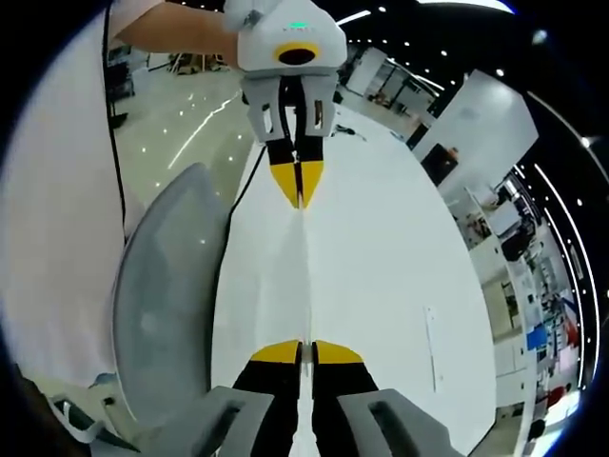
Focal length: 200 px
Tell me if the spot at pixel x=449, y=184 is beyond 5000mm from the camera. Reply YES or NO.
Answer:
NO
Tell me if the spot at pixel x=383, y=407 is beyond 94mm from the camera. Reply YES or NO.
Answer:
NO
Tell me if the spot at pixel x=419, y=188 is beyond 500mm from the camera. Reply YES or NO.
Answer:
YES
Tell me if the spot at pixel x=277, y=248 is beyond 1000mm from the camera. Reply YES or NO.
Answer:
NO
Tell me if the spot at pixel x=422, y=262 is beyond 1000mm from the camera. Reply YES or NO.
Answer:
NO
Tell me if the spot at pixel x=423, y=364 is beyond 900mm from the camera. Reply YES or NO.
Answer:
NO
